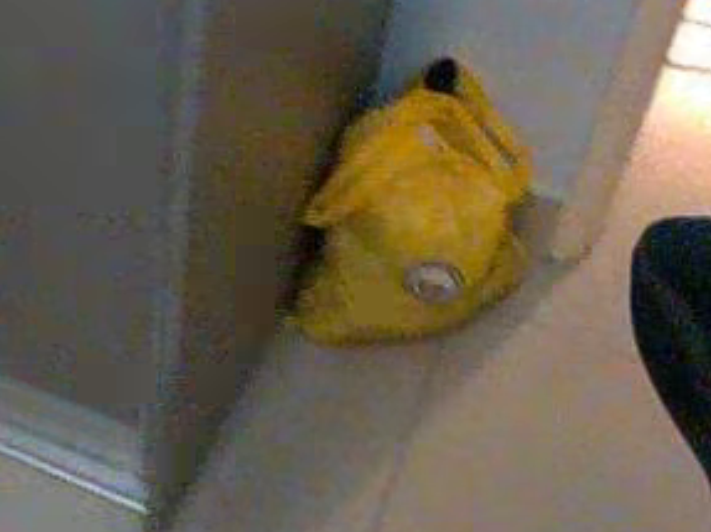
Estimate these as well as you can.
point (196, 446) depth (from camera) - 94.5cm.
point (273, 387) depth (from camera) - 106.9cm.
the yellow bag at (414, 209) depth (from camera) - 101.8cm.
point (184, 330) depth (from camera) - 79.7cm.
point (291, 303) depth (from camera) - 112.1cm.
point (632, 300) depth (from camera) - 10.9cm.
